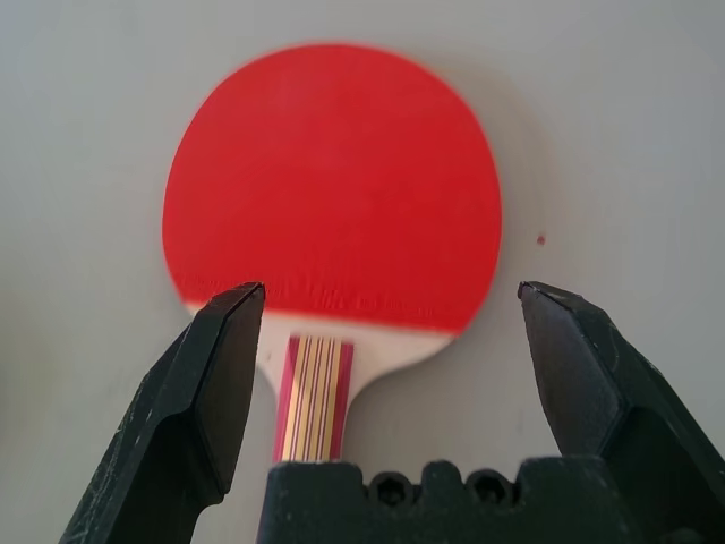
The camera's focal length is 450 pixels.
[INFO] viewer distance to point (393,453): 0.171 m
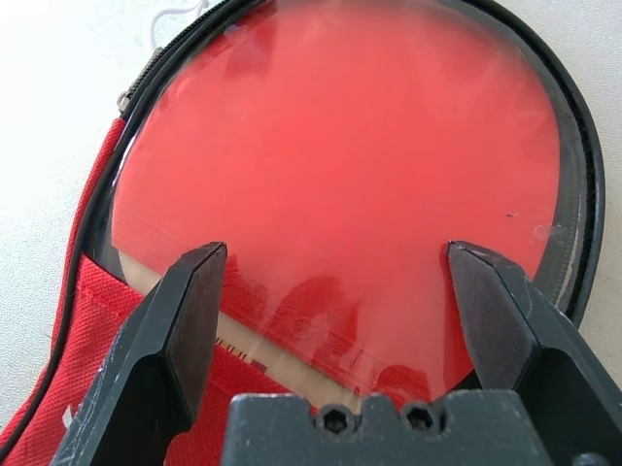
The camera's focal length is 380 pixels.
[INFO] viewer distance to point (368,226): 0.130 m
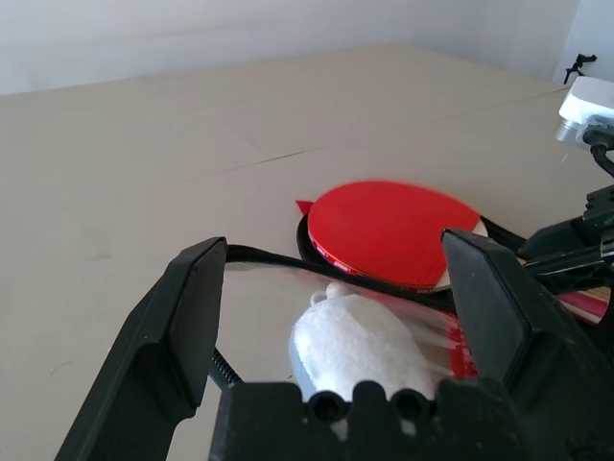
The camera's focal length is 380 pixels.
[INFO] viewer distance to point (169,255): 0.349 m
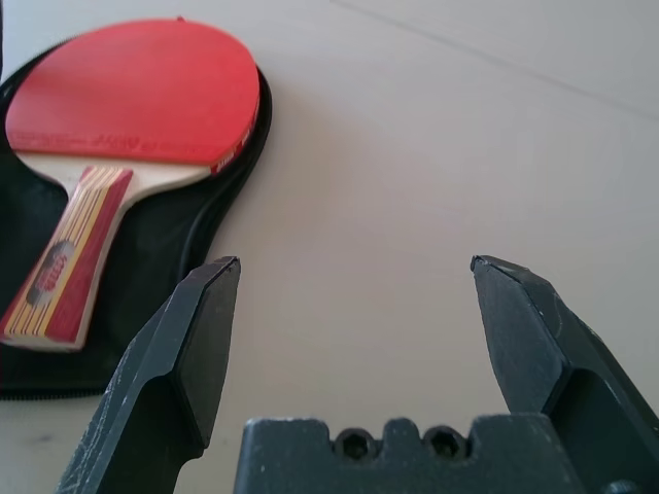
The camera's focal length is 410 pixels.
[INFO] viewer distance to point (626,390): 0.070 m
